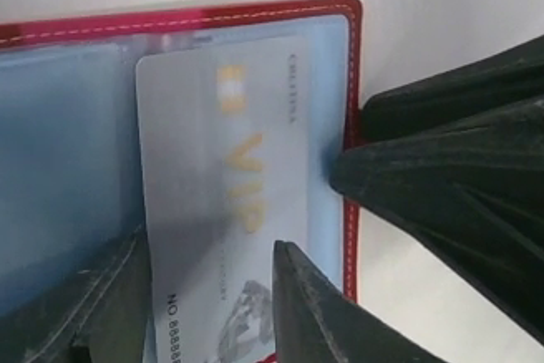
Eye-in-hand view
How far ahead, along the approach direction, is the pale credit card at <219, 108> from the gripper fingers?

30 millimetres.

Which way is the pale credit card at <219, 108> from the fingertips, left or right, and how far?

6 millimetres right.

